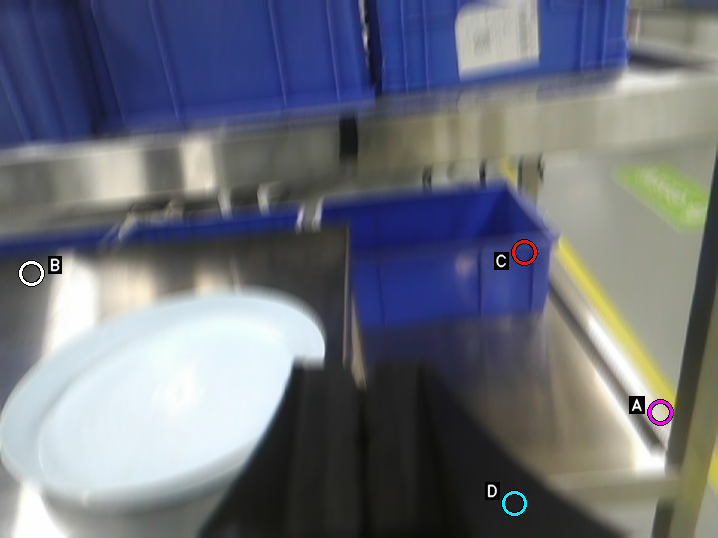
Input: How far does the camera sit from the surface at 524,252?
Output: 1.068 m
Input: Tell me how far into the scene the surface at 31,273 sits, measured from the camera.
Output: 0.561 m
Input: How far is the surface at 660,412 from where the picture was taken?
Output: 0.834 m
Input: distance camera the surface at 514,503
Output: 0.073 m
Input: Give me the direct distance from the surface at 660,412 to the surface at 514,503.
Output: 0.893 m
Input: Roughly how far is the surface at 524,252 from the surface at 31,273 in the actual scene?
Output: 0.811 m
